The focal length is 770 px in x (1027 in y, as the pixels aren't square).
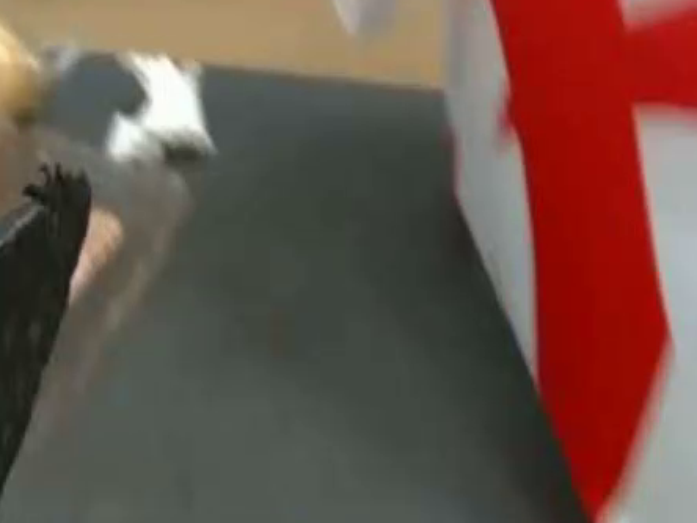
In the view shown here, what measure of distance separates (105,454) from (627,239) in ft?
0.658

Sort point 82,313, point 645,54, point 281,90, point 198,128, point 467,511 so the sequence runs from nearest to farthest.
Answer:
1. point 645,54
2. point 467,511
3. point 82,313
4. point 198,128
5. point 281,90

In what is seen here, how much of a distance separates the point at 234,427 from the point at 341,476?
0.157ft

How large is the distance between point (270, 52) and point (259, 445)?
1.322 ft

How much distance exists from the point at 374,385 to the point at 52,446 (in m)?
0.132

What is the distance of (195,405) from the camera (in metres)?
0.321

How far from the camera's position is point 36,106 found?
517mm

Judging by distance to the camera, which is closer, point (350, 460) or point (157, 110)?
point (350, 460)

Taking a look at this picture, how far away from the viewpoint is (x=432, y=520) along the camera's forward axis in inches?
11.14

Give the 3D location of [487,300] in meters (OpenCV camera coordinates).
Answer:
(0.070, 0.014, 0.384)

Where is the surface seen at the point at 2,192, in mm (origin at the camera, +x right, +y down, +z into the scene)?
(-197, -30, 432)

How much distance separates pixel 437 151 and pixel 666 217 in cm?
30.6

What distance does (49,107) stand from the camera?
531 mm

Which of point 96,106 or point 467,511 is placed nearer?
point 467,511

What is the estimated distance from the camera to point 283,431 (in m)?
0.313

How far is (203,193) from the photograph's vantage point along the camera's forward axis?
451 millimetres

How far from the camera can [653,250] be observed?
216 millimetres

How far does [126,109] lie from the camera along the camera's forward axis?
21.42 inches

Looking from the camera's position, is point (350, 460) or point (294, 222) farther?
point (294, 222)

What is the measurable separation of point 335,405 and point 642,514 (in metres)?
0.131

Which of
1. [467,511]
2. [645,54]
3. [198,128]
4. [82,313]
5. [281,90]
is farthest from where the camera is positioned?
[281,90]

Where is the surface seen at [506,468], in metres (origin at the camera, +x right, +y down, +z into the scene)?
(0.062, 0.060, 0.302)

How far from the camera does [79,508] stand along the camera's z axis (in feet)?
0.916
